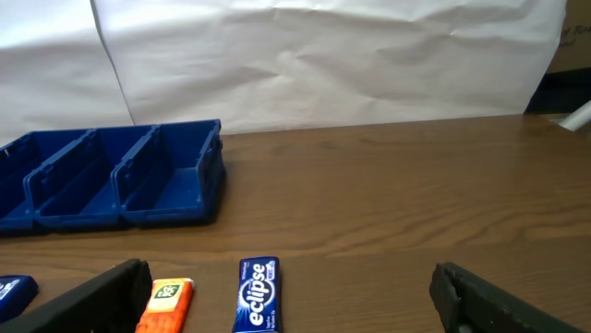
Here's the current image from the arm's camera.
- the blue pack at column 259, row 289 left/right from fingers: Left 3.2 cm
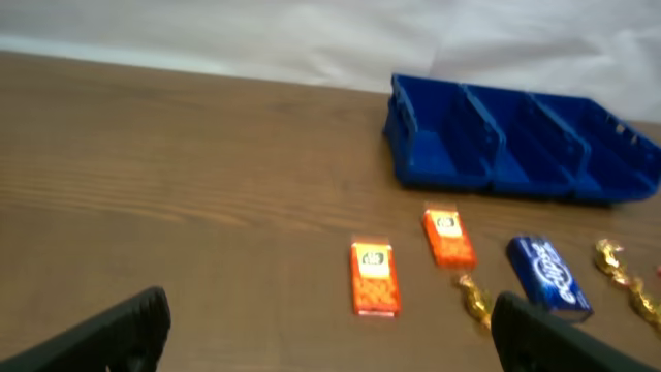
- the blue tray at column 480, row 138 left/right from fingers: Right 16.4 cm
